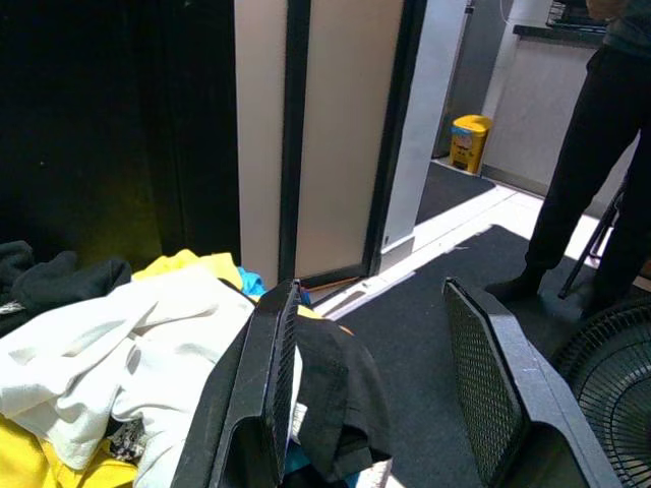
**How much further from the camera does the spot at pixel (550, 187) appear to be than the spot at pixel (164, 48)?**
0.755 m

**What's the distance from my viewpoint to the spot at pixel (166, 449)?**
0.247 m

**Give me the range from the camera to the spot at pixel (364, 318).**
1.198 m

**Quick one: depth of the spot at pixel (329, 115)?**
1.023 m

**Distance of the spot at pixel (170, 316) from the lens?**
0.289 m

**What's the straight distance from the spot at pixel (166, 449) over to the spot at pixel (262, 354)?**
0.216 m

